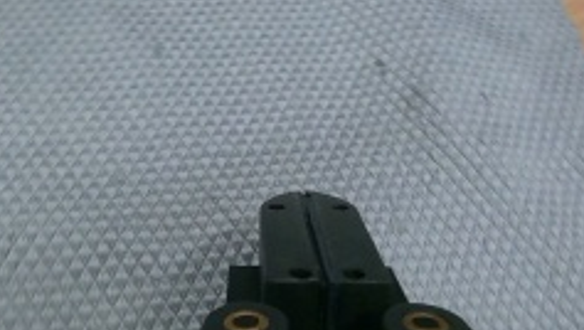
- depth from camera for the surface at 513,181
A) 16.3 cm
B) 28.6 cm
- A)
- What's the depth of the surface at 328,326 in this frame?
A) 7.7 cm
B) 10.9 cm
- A)
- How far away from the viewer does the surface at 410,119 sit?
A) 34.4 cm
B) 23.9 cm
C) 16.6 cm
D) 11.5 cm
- C)
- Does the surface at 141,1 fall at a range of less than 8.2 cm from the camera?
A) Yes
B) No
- B)
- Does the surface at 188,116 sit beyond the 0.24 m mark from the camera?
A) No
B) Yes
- A)
